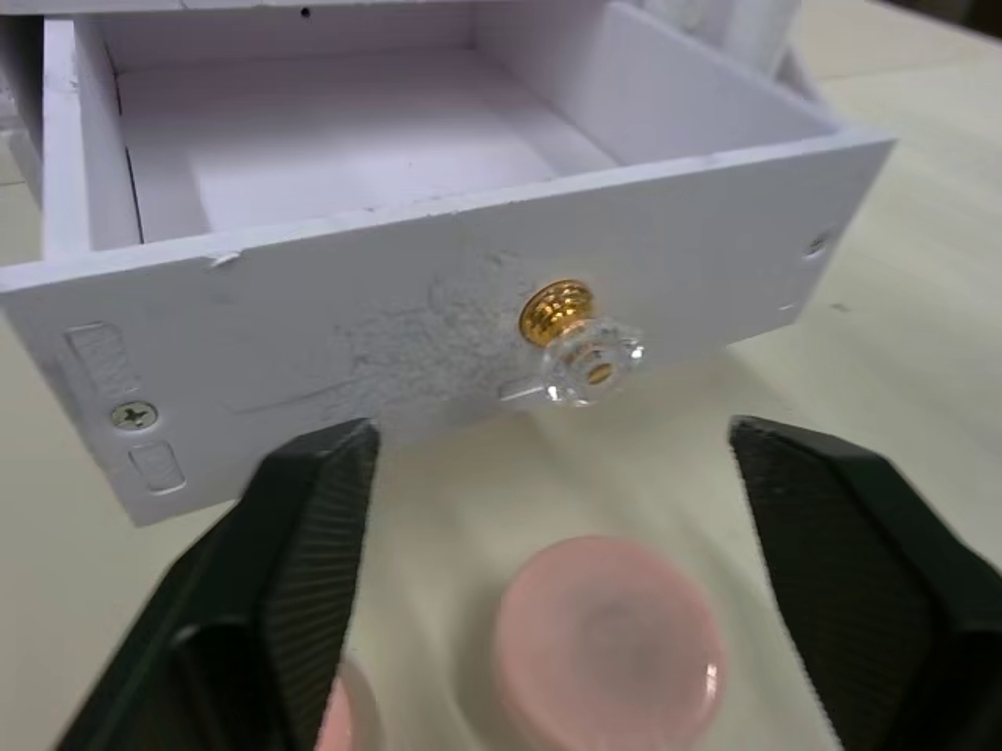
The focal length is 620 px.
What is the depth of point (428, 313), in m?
0.106
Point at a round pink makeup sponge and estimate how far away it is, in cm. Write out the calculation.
Pixel: (606, 642)
Endpoints: (495, 643), (720, 643)
Span in pixels = 720 - 495 = 225 px
Physical span ~ 5.3 cm
Distance = focal length * physical span / span in pixels = 620 * 5.3 / 225 = 14.6 cm
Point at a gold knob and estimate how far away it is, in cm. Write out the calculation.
Pixel: (561, 305)
Endpoints: (522, 331), (588, 290)
Span in pixels = sqrt((588 - 522)**2 + (331 - 290)**2) = 78 px
Physical span ~ 1.5 cm
Distance = focal length * physical span / span in pixels = 620 * 1.5 / 78 = 11.9 cm
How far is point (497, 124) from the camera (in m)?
0.216
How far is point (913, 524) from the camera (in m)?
0.065
